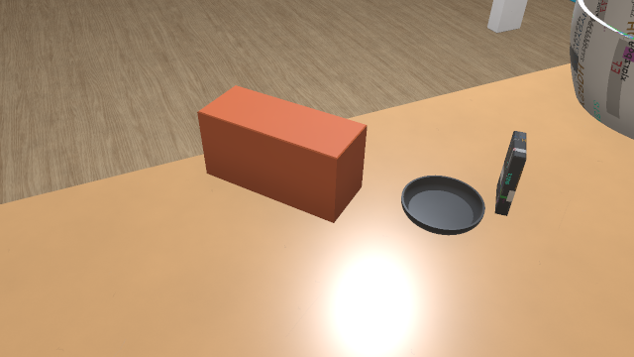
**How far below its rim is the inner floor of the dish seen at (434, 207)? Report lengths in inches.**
0.4 in

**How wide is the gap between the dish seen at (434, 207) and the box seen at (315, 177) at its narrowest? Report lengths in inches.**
1.4 in

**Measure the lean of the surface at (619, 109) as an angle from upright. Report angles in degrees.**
22 deg

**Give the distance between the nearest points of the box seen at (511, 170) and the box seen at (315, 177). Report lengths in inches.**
4.3 in

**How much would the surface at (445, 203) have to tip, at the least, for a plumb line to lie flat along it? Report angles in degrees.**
90 deg

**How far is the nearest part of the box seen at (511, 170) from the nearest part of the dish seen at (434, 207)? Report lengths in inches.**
0.5 in

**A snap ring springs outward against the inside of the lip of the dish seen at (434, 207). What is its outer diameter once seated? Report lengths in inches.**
2.4 in

